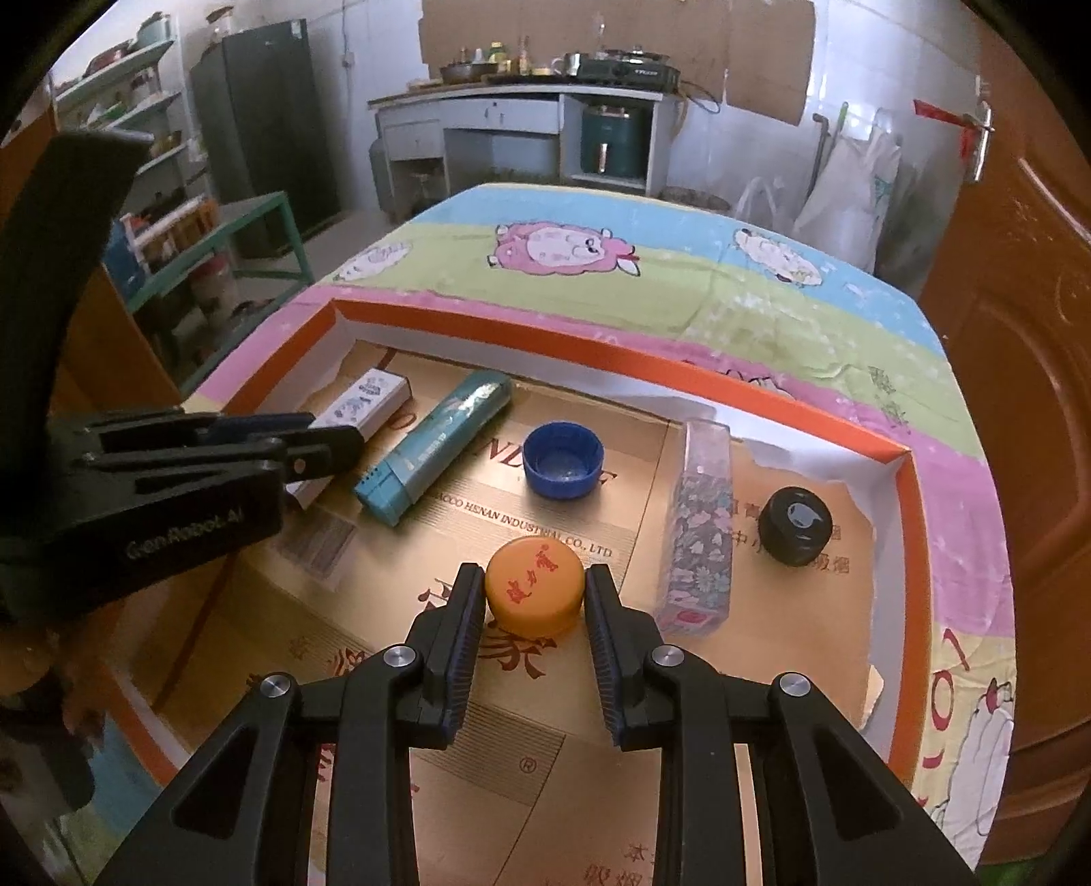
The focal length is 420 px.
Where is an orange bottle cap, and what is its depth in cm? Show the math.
Pixel: (535, 587)
Edge pixels: (534, 536), (534, 640)
Size in pixels = 640 - 536 = 104 px
Actual size ≈ 3.1 cm
Distance = focal length × actual size / size in pixels = 420 × 3.1 / 104 = 12.5 cm
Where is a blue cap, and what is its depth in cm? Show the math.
Pixel: (566, 457)
Edge pixels: (522, 461), (603, 461)
Size in pixels = 603 - 522 = 81 px
Actual size ≈ 3.0 cm
Distance = focal length × actual size / size in pixels = 420 × 3.0 / 81 = 15.6 cm
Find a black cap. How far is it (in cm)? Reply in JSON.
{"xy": [794, 515], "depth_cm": 13.4}
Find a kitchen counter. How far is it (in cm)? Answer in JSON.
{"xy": [519, 129], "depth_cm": 115.0}
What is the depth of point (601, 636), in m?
0.088
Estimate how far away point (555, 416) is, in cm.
18.2
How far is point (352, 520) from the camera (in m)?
0.153
